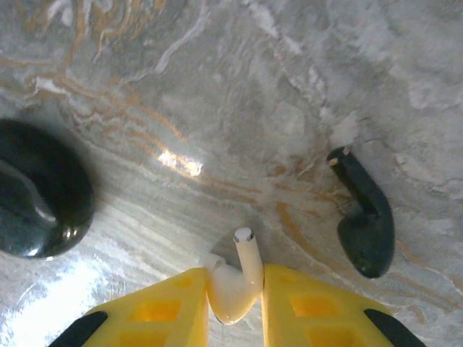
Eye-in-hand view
Question: With a barrier placed midway between the white bud at 231,295 and the black bud at 365,220, which side of it in the image, left or right, would the arm reach to grab the black bud at 365,220?
A: right
B: left
Answer: A: right

Question: If a robot sorting these two by position mixed up its rule and ordered them right-to-left instead of left-to-right, which comes first, the white bud at 231,295 or the black bud at 365,220?
A: the black bud
B: the white bud
Answer: A: the black bud

